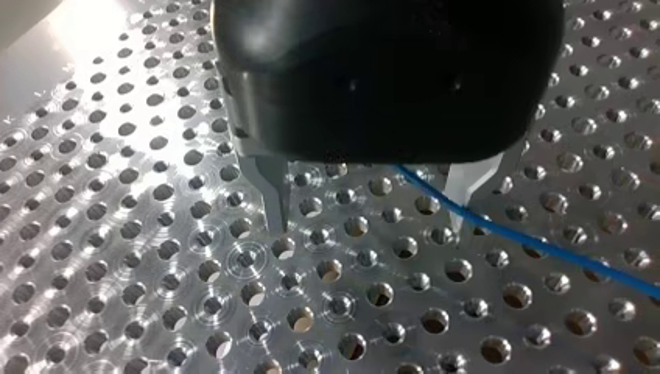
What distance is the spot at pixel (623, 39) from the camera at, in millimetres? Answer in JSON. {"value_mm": 211}
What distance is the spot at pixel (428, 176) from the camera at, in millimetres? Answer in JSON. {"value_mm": 186}
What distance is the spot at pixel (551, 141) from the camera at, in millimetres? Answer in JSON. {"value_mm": 188}
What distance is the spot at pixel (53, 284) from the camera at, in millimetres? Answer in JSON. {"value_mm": 182}
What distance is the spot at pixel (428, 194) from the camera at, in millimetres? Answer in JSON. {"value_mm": 180}
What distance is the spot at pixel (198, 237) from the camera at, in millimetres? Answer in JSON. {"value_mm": 185}
